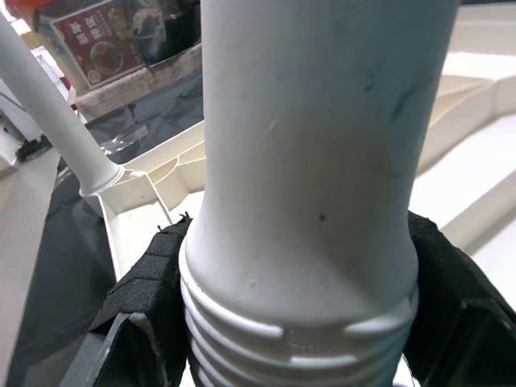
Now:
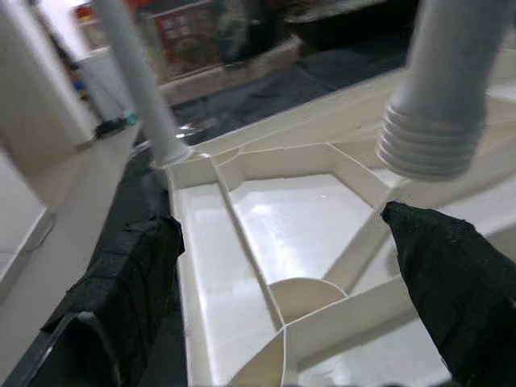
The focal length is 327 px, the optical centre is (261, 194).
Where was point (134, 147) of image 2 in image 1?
[59, 172]
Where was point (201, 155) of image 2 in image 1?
[135, 173]
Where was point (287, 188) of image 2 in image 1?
hidden
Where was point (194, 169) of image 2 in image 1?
[129, 190]
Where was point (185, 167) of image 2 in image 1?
[117, 190]
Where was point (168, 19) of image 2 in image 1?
[74, 22]
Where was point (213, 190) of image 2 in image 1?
[154, 210]
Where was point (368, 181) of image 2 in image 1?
hidden
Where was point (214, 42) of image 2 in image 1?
[132, 42]
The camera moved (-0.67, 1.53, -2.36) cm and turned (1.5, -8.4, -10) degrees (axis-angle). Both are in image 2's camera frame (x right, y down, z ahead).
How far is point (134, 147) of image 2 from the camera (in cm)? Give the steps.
Same point in image 1: (59, 172)
Lens distortion: small
Corrected for the turn = (59, 172) rotated by (-1.5, 8.4, 10) degrees = (126, 154)
Parallax in x = 126 - 134 = -8 px, too small to triangulate
Depth: about 60.2 cm
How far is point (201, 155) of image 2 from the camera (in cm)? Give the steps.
Same point in image 1: (135, 173)
Lens distortion: small
Corrected for the turn = (135, 173) rotated by (-1.5, 8.4, 10) degrees = (192, 166)
Parallax in y = 166 - 155 = 11 px
Pixels from centre = 166 - 194 = -28 px
Depth = (focal length * move down - pixels from centre * move ahead) / parallax = (327 * 1.53 - (-28) * (-2.36)) / 11 = (500.31 - 66.08) / 11 = 434.23 / 11 = 39.5 cm
